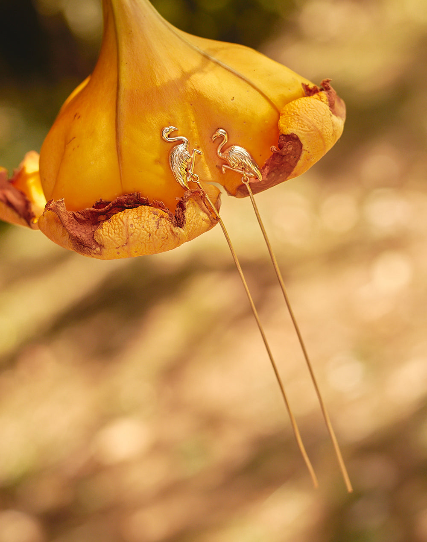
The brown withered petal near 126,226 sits 13.9 centimetres from the camera.
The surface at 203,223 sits 14.8 centimetres from the camera.
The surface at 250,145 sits 15.3 centimetres from the camera.
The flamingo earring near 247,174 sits 15.0 centimetres from the camera.
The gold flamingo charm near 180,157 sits 14.5 centimetres from the camera.
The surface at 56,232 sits 14.8 centimetres from the camera.
